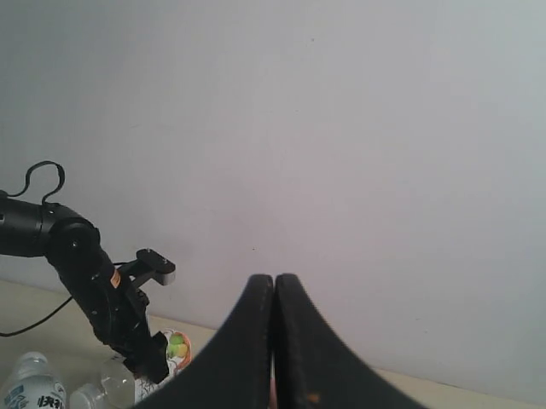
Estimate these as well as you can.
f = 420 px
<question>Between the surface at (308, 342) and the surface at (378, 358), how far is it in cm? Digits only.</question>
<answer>69.3</answer>
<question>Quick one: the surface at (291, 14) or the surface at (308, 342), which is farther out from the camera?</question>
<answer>surface at (291, 14)</answer>
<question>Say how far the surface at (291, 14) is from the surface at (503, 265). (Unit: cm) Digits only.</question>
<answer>48.3</answer>
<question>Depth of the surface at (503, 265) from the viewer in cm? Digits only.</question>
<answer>62.3</answer>
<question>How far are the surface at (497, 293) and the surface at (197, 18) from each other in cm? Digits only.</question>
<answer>61.9</answer>
